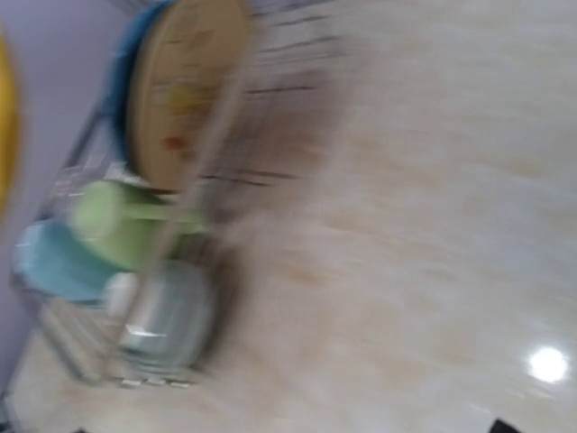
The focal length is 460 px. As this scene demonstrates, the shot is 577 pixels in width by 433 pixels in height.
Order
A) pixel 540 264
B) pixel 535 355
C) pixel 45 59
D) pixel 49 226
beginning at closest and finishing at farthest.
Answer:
pixel 535 355, pixel 540 264, pixel 49 226, pixel 45 59

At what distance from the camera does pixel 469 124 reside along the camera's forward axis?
327 millimetres

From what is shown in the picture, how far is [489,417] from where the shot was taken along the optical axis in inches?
9.16

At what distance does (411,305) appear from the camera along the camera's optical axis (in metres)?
0.297

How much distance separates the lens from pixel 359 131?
0.401m

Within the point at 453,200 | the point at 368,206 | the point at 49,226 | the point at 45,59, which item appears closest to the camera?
the point at 453,200

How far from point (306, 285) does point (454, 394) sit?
0.148 meters

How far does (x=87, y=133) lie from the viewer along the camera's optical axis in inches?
22.19

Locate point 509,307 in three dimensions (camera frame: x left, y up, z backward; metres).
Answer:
(-0.133, -0.053, -0.253)

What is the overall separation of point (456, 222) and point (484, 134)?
70 mm

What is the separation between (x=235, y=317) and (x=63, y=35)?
1.942ft

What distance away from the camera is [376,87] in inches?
16.18

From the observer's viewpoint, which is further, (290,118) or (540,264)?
(290,118)

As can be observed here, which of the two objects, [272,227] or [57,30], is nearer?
[272,227]

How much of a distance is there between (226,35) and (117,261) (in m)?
0.235

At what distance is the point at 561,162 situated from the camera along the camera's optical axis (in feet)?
0.875

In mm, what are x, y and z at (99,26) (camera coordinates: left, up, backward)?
(323, 333, -738)

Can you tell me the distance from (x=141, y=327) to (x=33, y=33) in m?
0.574

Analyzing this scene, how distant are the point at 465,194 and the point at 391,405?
0.490 ft

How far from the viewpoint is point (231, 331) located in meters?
0.398

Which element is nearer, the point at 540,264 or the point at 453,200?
the point at 540,264

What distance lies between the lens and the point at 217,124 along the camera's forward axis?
0.343 metres

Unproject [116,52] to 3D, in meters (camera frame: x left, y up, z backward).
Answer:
(0.134, 0.132, -0.345)
